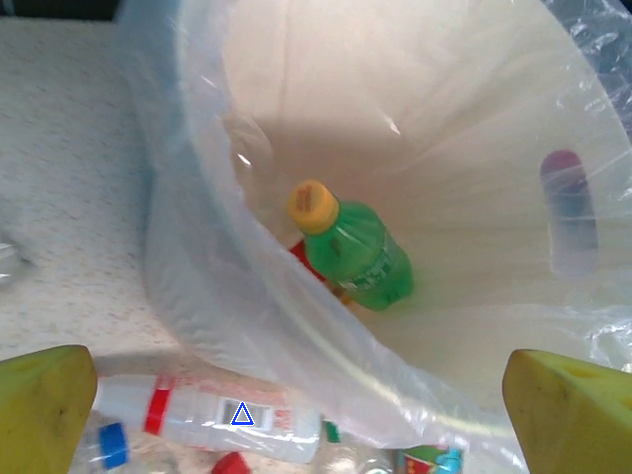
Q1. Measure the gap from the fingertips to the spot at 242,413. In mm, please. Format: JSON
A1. {"value_mm": 275}

